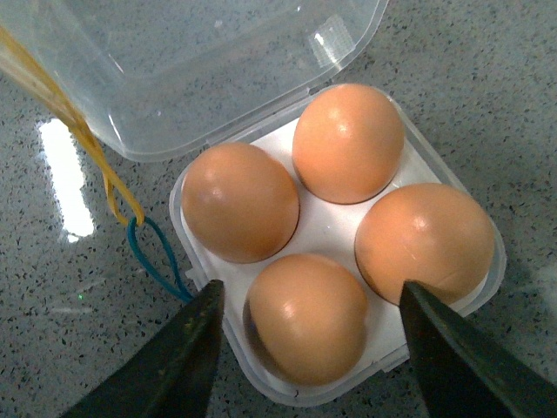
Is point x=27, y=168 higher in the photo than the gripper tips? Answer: yes
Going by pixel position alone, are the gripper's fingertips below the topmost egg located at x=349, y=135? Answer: yes
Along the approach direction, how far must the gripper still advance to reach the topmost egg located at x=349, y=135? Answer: 3.8 cm
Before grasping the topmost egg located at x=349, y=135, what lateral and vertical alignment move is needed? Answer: 1.5 cm to the right, 3.4 cm up
